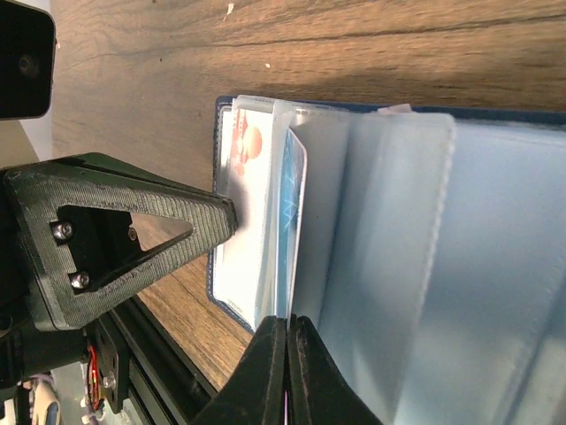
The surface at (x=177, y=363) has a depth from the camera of 24.7 cm.
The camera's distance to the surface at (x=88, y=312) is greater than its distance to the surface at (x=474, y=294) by 6.3 cm.
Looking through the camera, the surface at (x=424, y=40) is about 9.5 cm away.
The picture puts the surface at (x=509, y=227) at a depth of 6.8 cm.
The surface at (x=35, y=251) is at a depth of 12.7 cm.
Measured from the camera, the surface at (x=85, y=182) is 12.6 cm away.
